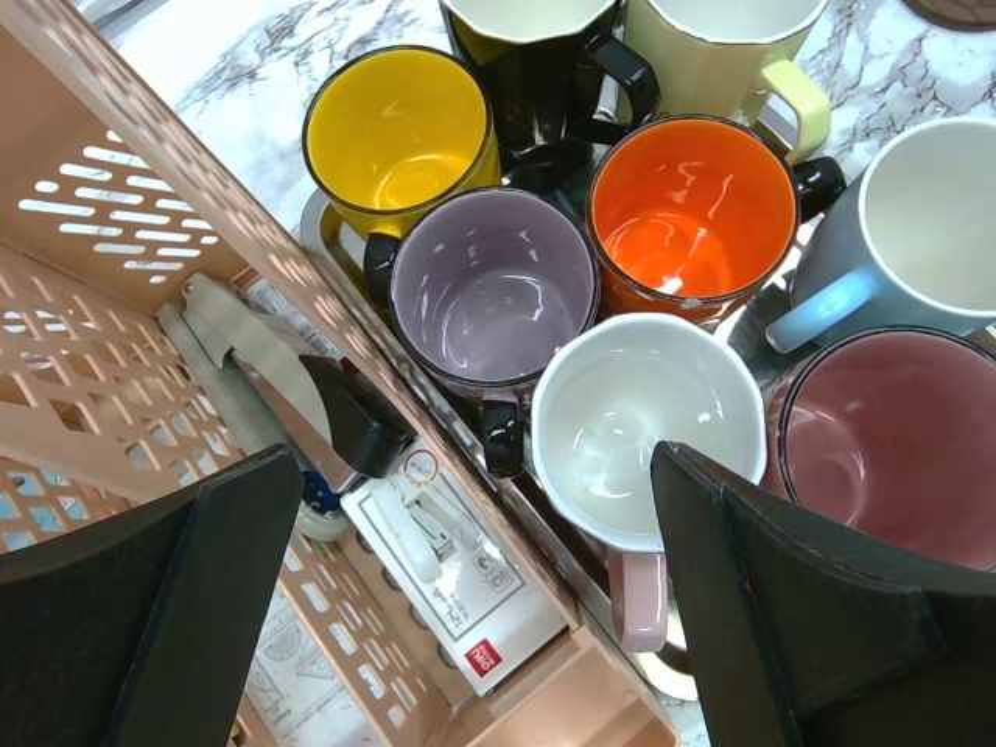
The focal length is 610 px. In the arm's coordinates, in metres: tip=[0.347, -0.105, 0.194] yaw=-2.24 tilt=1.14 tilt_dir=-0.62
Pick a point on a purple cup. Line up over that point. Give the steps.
Purple cup: pixel (495, 271)
Where the gripper would land: (519, 504)
Gap right in the picture ≈ -0.011 m
Gap up in the picture ≈ 0.122 m
Picture right, in the arm's axes = (cos(yaw), sin(yaw)) = (cos(-2.24), sin(-2.24)) = (-0.620, -0.784)
Picture up, in the arm's axes = (-sin(yaw), cos(yaw)) = (0.784, -0.620)
Move = gap right · picture right + gap up · picture up = -0.011 · (-0.620, -0.784) + 0.122 · (0.784, -0.620) = (0.102, -0.067) m
Target = tip + move = (0.347, -0.105) + (0.102, -0.067) = (0.449, -0.172) m
Length of the move = √(0.102² + (-0.067)²) = 0.122 m
Lined up to begin with (within 0.02 m)? 0.122 ≥ 0.02, so no
